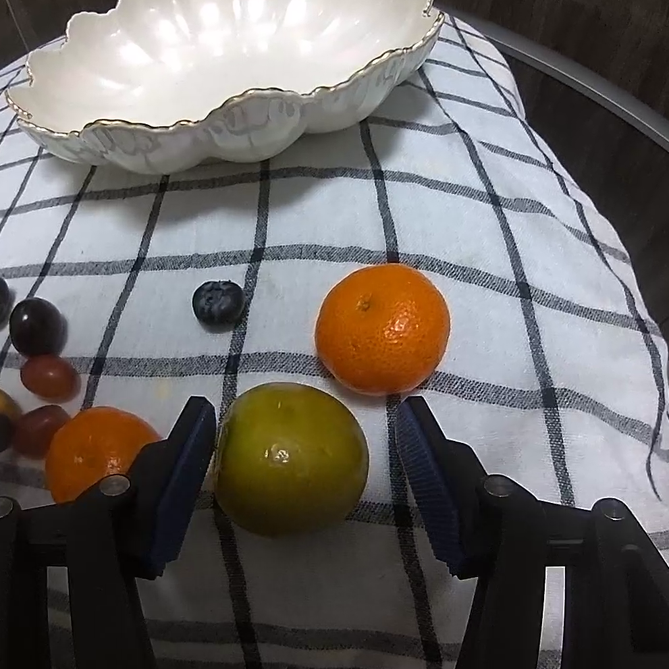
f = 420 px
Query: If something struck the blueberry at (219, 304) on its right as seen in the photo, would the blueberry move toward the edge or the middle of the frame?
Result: the edge
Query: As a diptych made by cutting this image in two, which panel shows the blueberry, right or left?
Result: left
